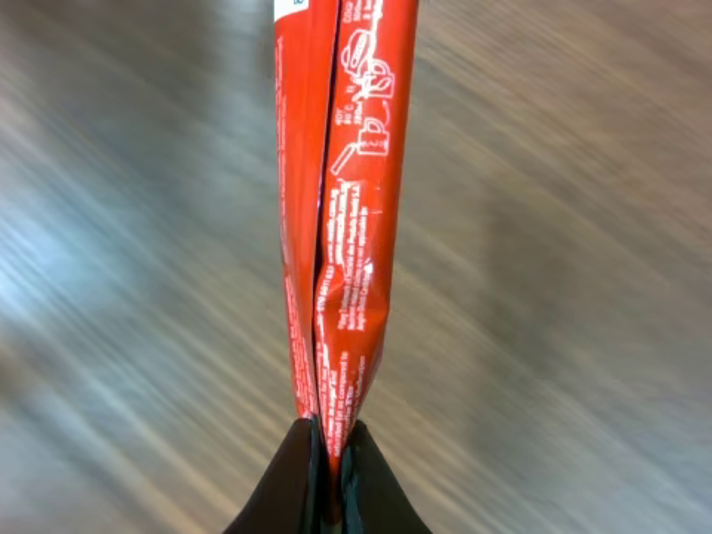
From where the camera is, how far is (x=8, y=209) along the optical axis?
0.238m

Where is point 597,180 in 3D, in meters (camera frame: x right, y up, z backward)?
(0.100, 0.036, -0.205)

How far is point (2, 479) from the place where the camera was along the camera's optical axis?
0.810 ft

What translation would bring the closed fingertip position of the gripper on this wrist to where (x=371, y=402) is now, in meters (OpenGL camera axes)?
(0.012, -0.027, -0.126)

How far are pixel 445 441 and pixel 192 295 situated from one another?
13.6 cm

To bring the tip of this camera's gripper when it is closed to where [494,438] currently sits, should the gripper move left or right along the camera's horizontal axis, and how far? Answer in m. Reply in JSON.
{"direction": "right", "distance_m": 0.066}

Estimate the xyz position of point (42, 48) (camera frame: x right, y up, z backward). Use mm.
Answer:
(-158, 110, -231)

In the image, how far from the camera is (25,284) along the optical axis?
0.784 feet

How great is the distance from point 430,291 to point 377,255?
0.135m

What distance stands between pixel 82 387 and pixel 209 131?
5.73 inches

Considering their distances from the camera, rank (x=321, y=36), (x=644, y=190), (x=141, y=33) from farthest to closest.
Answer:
(x=141, y=33) > (x=644, y=190) > (x=321, y=36)

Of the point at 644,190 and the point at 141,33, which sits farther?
the point at 141,33

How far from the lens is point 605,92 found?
20.2 centimetres

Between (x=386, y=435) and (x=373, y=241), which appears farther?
(x=386, y=435)

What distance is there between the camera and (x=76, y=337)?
23.7cm

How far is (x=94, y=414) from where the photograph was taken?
238 mm

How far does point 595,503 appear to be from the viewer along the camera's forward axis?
0.212 metres

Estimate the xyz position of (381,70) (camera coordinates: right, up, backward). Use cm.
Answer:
(0.4, 3.2, -7.9)

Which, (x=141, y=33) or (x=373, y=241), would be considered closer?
(x=373, y=241)

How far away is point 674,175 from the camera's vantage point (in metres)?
0.201

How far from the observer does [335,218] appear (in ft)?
0.270

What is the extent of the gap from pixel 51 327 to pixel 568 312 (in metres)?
0.249

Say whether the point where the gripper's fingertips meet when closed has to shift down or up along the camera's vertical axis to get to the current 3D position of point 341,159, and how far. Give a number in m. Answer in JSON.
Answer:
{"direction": "up", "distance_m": 0.053}

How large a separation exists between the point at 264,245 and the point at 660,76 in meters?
0.181

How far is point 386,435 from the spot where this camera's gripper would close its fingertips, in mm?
134

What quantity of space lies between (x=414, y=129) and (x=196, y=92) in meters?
0.104

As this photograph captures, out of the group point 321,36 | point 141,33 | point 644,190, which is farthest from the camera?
point 141,33
